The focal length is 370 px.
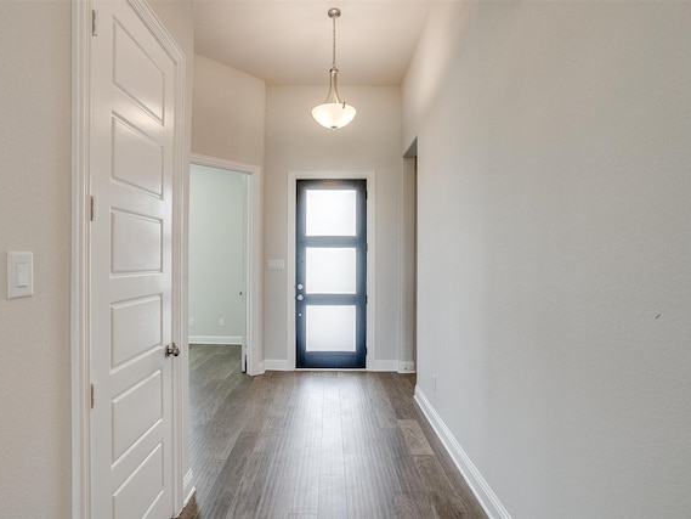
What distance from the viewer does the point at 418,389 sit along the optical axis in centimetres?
341

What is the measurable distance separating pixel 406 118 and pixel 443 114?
1.43 m

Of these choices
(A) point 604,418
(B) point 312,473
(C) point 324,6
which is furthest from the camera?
(C) point 324,6

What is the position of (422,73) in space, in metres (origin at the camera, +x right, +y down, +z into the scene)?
(0.68, -1.67, 3.32)

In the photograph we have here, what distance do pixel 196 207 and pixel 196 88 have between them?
2.49 metres

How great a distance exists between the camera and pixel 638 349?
986 mm

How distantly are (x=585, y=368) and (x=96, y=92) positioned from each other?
185 cm

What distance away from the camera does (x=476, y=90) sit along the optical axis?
6.83ft

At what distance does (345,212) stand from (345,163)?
566 mm

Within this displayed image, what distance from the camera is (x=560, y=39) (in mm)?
1309

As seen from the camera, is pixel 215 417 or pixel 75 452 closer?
pixel 75 452

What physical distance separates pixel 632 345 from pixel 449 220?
5.35 feet

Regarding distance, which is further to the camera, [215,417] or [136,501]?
[215,417]

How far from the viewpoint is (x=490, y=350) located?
1899mm

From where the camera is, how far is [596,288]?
3.74 feet

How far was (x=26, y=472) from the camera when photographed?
958 millimetres

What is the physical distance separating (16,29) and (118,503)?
1595mm

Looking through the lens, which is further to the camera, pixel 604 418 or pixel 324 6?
pixel 324 6

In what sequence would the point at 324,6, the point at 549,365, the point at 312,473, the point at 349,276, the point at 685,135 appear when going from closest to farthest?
the point at 685,135 → the point at 549,365 → the point at 312,473 → the point at 324,6 → the point at 349,276

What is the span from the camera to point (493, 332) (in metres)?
1.86

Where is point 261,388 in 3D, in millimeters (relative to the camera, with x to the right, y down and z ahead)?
(-854, 1306, 3680)

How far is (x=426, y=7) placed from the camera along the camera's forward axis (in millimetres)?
2975

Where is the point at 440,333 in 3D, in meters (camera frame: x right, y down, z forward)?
(0.70, 0.55, 2.75)
